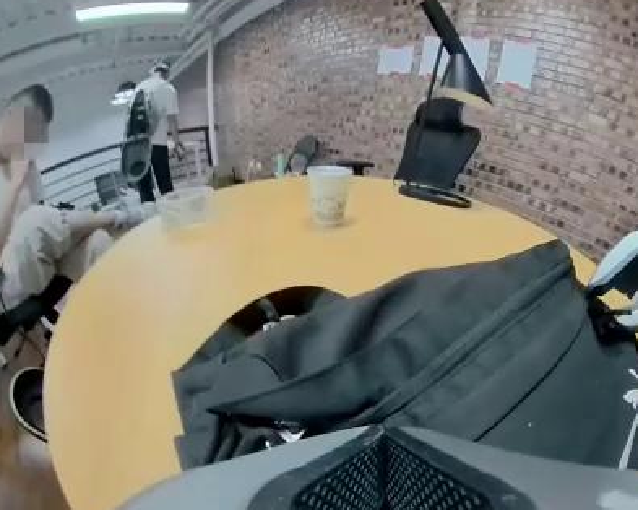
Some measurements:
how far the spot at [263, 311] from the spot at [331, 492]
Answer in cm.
12.8

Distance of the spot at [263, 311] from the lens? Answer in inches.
6.7

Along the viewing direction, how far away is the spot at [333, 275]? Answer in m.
0.299

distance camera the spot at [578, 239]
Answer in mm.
1026

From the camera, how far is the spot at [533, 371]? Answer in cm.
10.4

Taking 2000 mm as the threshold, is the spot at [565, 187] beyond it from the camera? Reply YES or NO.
NO

